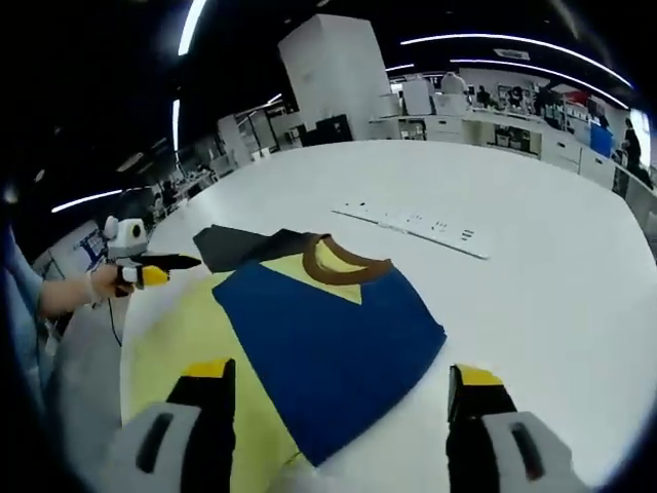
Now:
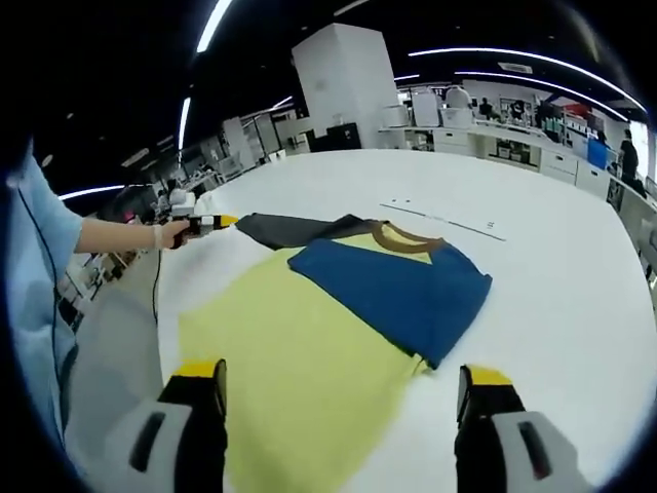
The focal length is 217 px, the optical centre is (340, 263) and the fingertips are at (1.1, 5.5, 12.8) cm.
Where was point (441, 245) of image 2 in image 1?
[385, 272]
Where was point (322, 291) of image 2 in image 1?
[233, 330]
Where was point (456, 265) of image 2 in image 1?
[395, 306]
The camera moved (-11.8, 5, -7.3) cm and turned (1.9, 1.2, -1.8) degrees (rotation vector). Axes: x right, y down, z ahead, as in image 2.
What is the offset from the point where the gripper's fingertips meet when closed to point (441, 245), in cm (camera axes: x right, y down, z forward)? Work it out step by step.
Same point in image 1: (385, 272)
Lens distortion: too large to triangulate
Estimated depth ≈ 32.0 cm
Right of the camera ≈ 16.3 cm
Down from the camera ≈ -2.8 cm
Offset = (right, down, depth) - fingertips = (16.3, -2.8, 32.0) - (1.1, 5.5, 12.8) = (15.2, -8.3, 19.2) cm
If I closed now, would that point be between the fingertips? no
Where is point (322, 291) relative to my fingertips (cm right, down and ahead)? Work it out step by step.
Same point in image 1: (233, 330)
Lens distortion: too large to triangulate
Estimated depth ≈ 30.8 cm
Right of the camera = (x - centre x) × depth / focal length = (322 - 340) × 30.8 / 217 = -2.6 cm
Down from the camera = (y - centre y) × depth / focal length = (291 - 263) × 30.8 / 217 = 4.0 cm
Offset = (right, down, depth) - fingertips = (-2.6, 4.0, 30.8) - (1.1, 5.5, 12.8) = (-3.7, -1.5, 18.0) cm
If I closed now, would that point be between the fingertips? no
